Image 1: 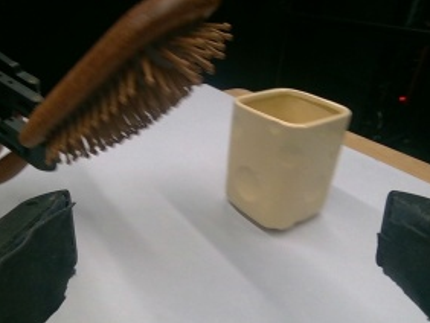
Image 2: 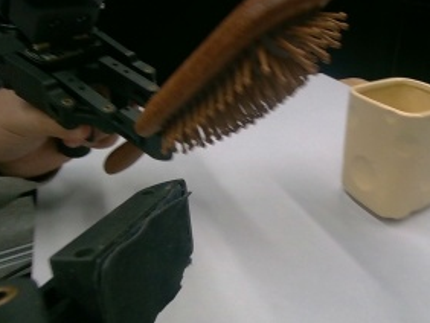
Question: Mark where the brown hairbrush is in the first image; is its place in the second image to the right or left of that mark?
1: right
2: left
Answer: 1

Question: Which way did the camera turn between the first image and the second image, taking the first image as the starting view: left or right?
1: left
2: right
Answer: 1

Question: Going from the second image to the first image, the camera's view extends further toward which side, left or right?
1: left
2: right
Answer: 2

